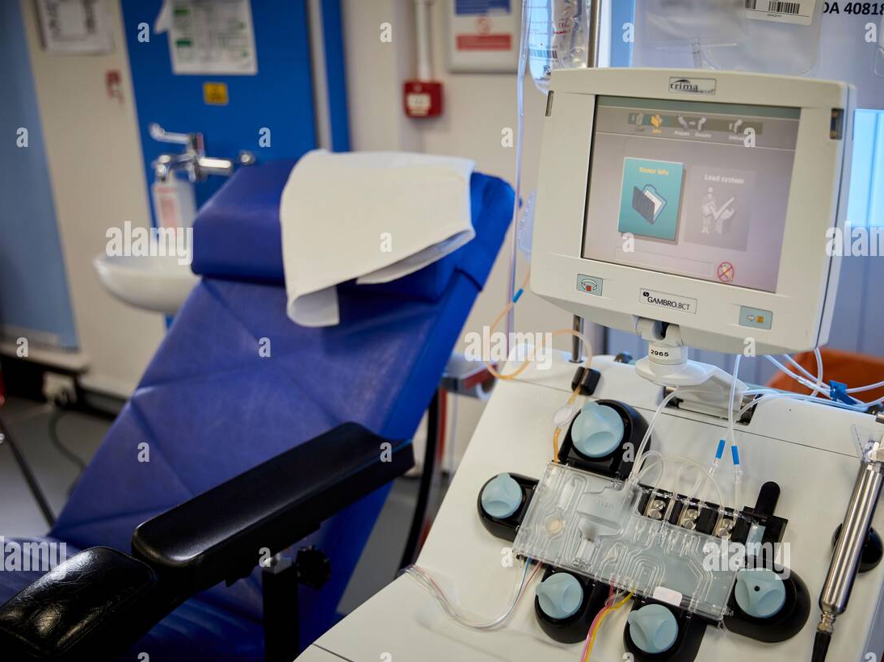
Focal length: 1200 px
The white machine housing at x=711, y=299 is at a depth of 44.5 inches.
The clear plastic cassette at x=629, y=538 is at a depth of 46.9 inches.
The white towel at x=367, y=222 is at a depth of 67.5 inches.
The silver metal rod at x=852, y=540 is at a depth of 42.9 inches.
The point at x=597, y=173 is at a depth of 46.6 inches.
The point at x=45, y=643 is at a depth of 44.3 inches.
